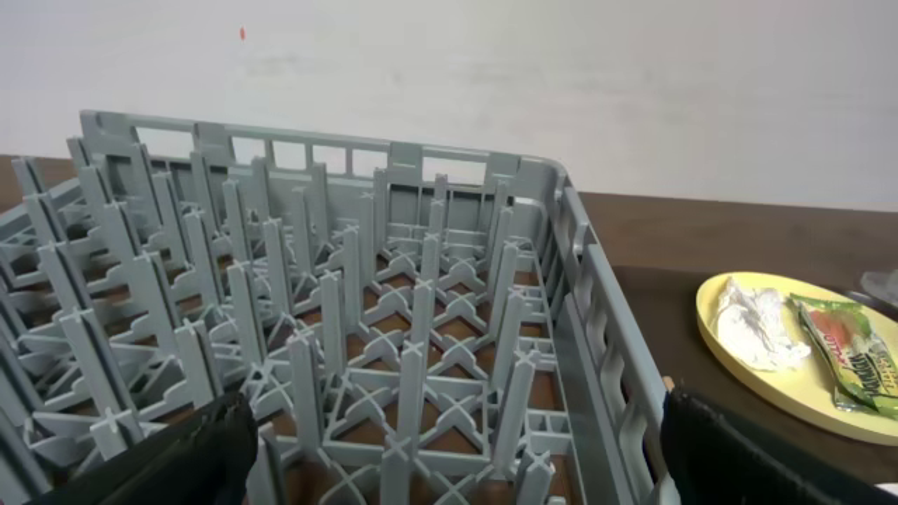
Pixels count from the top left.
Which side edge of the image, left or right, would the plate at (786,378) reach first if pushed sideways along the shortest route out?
Right
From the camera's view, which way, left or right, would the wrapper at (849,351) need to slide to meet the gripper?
Left
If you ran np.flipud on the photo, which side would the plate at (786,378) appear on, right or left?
Right
